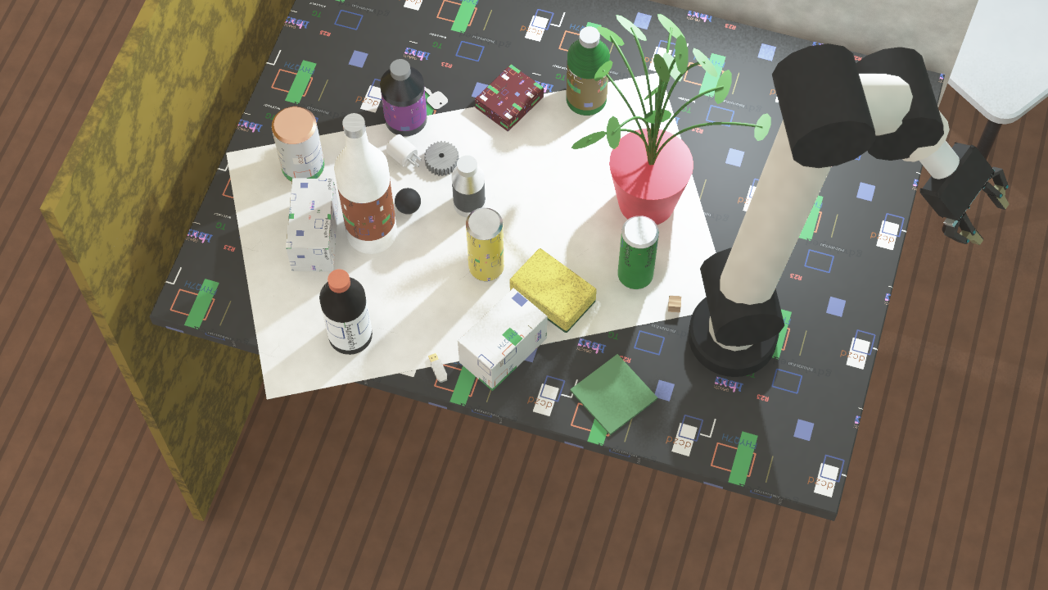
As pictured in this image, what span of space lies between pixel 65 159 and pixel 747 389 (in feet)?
3.294

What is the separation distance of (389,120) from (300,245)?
272 millimetres

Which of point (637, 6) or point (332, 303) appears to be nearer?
point (332, 303)

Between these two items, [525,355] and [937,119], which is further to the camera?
[525,355]

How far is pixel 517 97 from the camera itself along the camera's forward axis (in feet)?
8.873

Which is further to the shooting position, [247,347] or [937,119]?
[247,347]

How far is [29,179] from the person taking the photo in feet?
12.276

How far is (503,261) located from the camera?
8.460 feet

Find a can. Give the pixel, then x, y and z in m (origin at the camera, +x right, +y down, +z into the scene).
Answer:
(298, 143), at (-0.331, -0.222, 2.562)

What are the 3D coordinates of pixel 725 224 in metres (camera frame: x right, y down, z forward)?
(0.304, -0.105, 2.632)

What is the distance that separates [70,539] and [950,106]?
2.060 meters

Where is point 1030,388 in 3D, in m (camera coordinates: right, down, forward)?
(1.017, 0.188, 3.507)

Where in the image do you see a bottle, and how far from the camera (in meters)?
(467, 186), 2.563 meters

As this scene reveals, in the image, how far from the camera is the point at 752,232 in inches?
87.68

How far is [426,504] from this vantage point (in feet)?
11.154

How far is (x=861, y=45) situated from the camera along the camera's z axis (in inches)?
109.76

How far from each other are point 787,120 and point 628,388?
2.046ft

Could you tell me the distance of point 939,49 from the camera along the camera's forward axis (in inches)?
107.77

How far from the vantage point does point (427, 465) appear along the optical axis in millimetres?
3437
